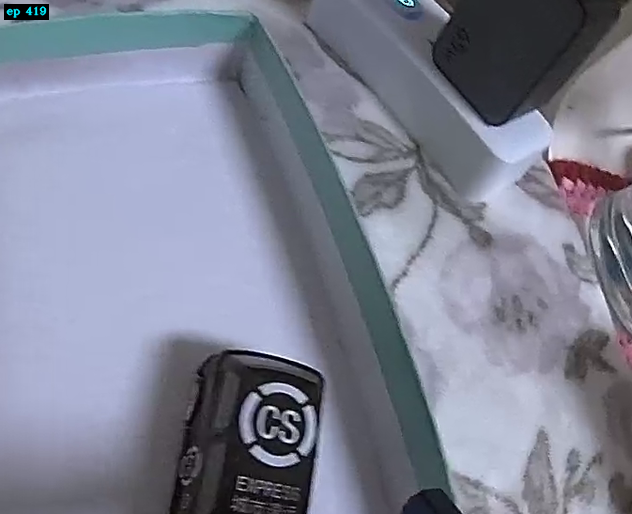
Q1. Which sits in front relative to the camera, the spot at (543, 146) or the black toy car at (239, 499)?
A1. the black toy car at (239, 499)

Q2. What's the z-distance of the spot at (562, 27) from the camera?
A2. about 0.169 meters

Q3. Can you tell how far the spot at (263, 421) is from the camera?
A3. about 0.123 meters

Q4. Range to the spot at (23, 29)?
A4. about 0.160 meters

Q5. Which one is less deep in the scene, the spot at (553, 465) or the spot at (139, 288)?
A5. the spot at (139, 288)

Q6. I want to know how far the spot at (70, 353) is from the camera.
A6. about 0.142 meters

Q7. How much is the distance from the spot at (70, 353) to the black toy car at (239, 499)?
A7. about 0.063 meters

